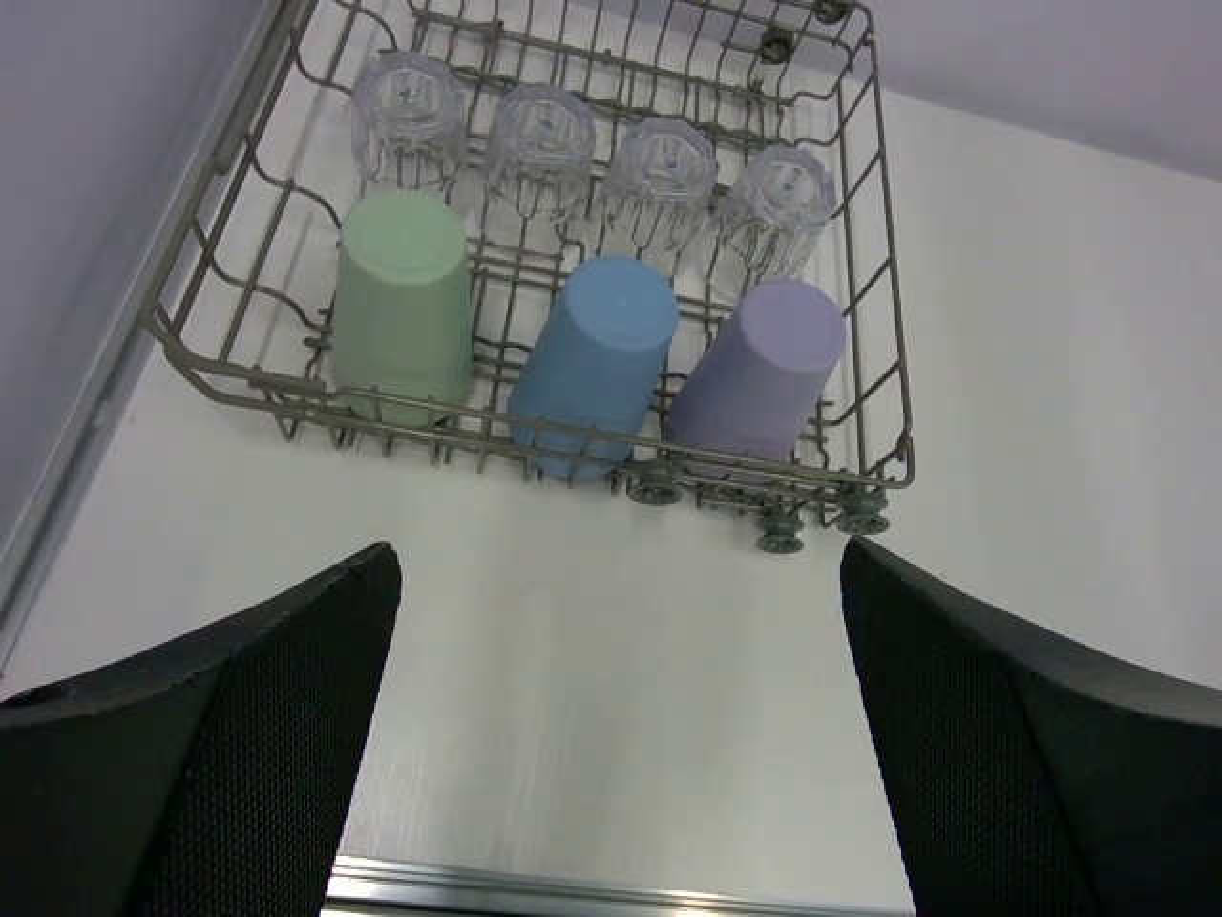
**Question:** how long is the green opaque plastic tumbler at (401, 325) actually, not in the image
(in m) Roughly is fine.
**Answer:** That's around 0.11m.

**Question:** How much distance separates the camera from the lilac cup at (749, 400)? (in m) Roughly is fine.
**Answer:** The lilac cup at (749, 400) sits about 0.41m away.

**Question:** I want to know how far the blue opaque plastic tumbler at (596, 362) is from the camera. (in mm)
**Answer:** About 377mm.

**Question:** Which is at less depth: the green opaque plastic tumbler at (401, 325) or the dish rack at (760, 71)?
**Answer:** The green opaque plastic tumbler, I think.

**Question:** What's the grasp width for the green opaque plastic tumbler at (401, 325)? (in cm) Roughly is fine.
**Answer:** About 7cm across.

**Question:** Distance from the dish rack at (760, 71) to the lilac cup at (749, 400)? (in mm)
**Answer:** About 429mm.

